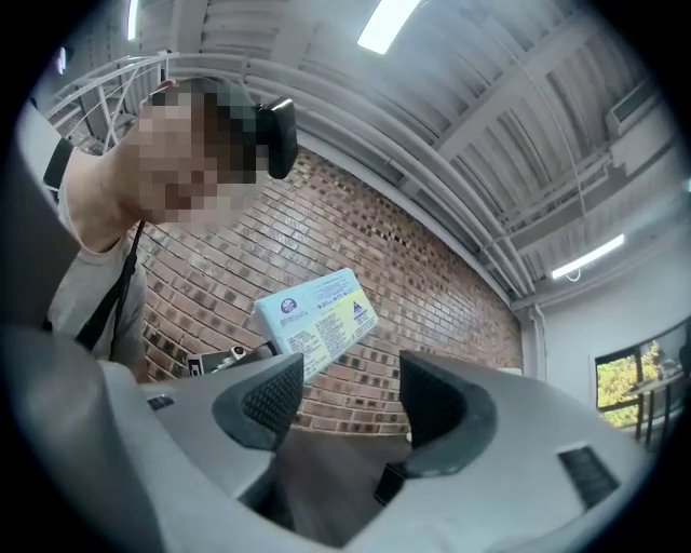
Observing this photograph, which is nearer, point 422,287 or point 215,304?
point 215,304

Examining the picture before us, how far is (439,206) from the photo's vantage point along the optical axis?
174.0 centimetres

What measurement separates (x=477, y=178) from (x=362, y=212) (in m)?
1.513

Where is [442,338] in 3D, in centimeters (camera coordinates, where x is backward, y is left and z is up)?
(-105.0, -68.8, -45.8)

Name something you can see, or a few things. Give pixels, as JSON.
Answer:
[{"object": "box", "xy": [315, 320]}]

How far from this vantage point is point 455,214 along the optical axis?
4.702 ft

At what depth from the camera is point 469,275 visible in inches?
63.42

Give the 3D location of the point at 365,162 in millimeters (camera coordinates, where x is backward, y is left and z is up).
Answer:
(-1541, -186, 1229)

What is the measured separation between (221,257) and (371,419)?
104.2cm

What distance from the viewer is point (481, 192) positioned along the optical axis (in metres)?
1.475

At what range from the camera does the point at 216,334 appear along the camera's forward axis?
50.9 centimetres

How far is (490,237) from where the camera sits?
144.5 centimetres

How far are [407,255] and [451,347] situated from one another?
0.798 meters

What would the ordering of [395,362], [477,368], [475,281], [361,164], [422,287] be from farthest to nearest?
1. [475,281]
2. [361,164]
3. [422,287]
4. [395,362]
5. [477,368]

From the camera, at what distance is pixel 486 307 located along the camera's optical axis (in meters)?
1.591

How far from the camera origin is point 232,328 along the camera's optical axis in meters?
0.547

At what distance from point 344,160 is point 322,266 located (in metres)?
1.144

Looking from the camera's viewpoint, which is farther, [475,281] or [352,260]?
[475,281]
